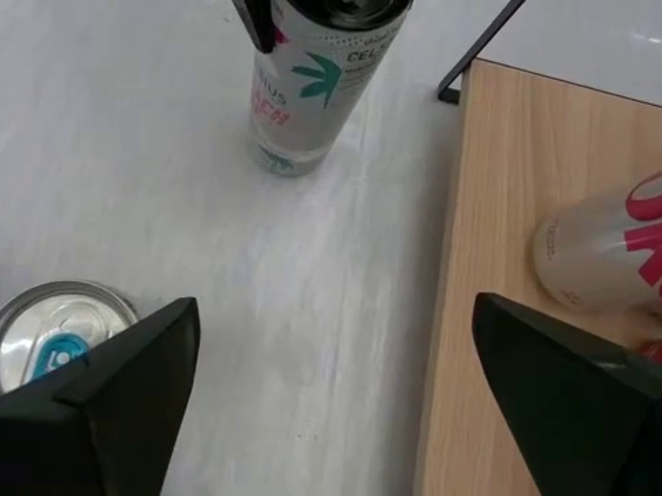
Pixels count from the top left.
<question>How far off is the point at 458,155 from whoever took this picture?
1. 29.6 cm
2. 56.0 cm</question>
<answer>1. 29.6 cm</answer>
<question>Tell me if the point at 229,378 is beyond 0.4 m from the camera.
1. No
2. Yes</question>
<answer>1. No</answer>
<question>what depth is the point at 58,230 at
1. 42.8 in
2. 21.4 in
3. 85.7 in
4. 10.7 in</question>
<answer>4. 10.7 in</answer>
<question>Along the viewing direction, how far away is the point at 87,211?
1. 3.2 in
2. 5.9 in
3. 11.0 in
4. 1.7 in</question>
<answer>3. 11.0 in</answer>
